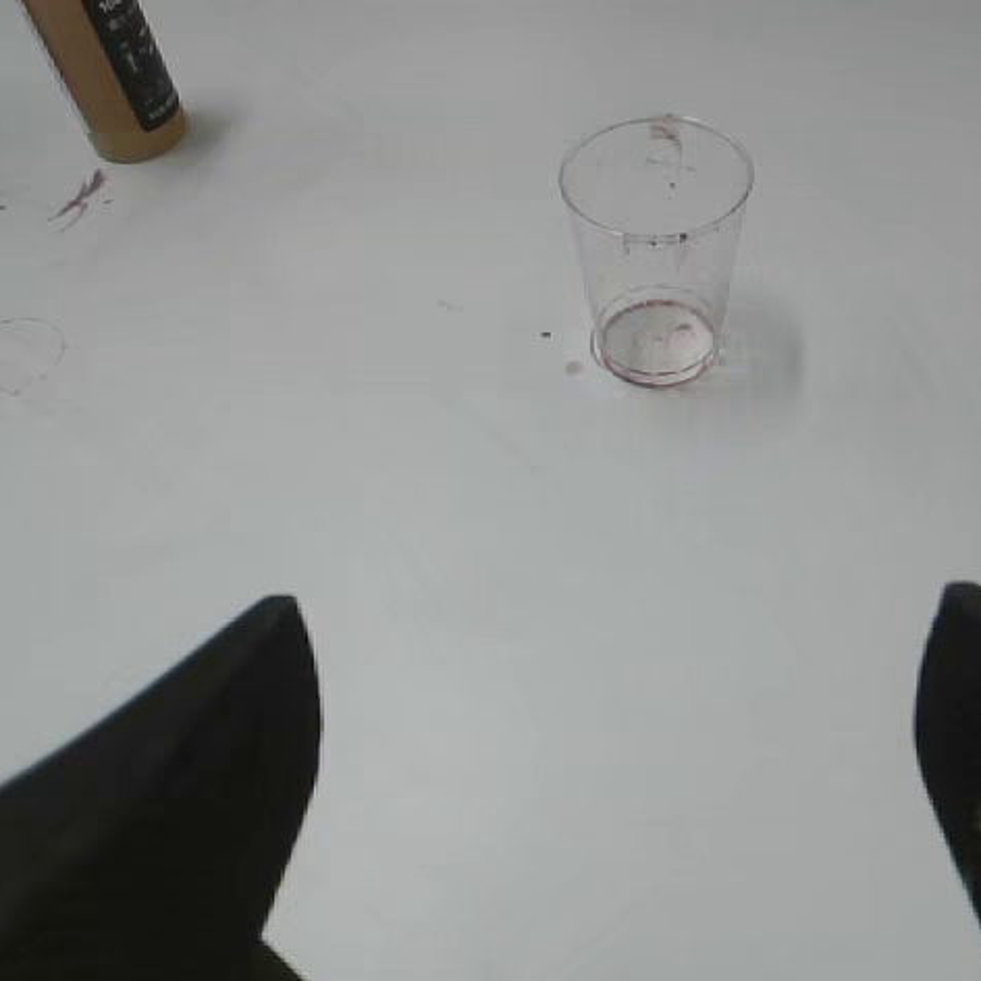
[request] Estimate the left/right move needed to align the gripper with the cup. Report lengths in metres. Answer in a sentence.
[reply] It comes to 0.019 meters right.
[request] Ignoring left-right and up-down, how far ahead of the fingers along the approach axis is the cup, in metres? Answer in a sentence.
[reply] I'd say 0.330 meters.
